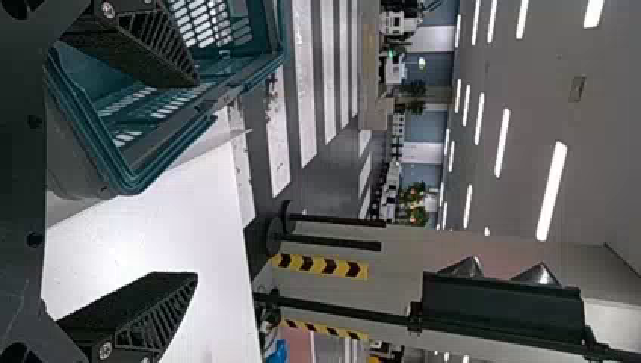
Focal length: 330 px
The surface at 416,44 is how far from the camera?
515.2 inches
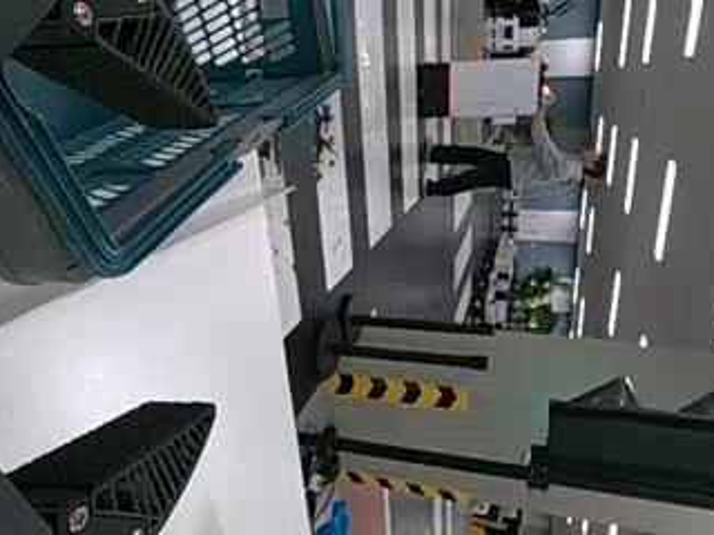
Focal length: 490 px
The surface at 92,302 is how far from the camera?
15.2 inches
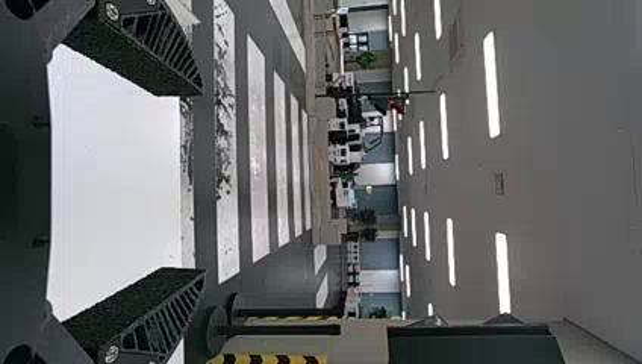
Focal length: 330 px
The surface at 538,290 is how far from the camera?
122.6 inches
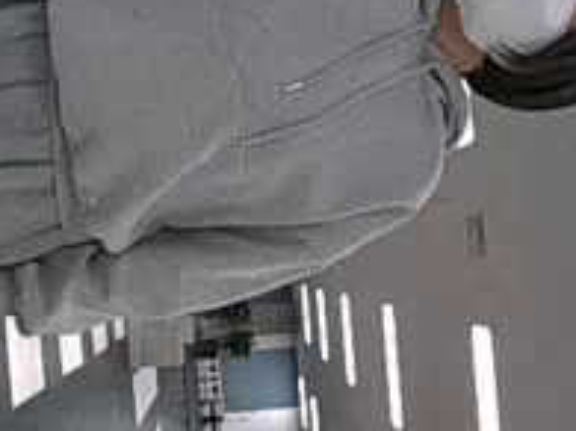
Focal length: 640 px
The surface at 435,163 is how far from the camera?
30.9 inches
